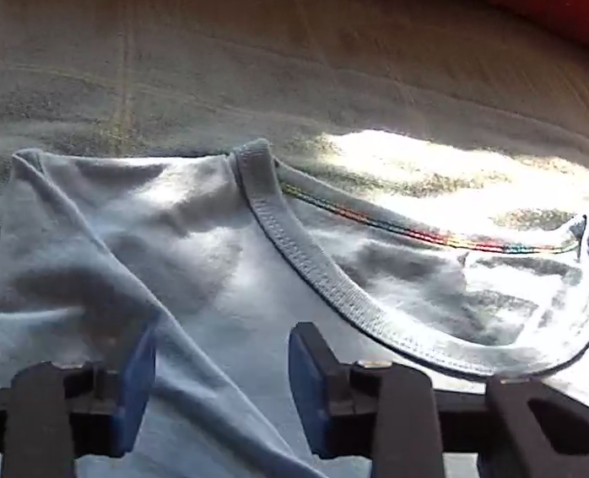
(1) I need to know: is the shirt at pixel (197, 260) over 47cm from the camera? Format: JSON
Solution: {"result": false}
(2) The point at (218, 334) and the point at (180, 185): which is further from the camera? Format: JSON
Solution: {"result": "point at (180, 185)"}
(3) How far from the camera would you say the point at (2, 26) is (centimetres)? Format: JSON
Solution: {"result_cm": 26.5}
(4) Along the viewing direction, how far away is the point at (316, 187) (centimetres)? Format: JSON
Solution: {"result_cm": 25.7}
